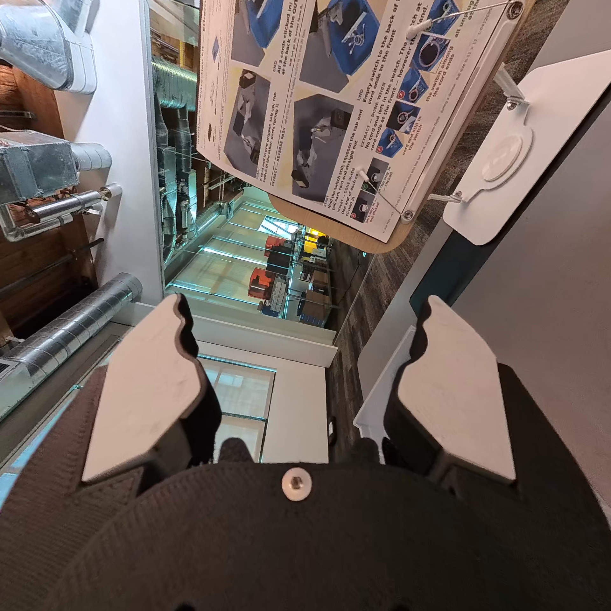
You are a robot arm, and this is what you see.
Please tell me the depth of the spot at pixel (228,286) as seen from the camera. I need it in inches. approximately 191.1 in
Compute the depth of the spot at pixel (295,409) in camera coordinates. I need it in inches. approximately 121.8 in
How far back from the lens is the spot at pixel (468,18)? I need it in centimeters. approximately 25.1 cm
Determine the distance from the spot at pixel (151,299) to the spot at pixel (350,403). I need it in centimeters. approximately 275.3 cm
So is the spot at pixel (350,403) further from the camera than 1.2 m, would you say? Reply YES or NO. YES
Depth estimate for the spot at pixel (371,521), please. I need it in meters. approximately 0.045 m
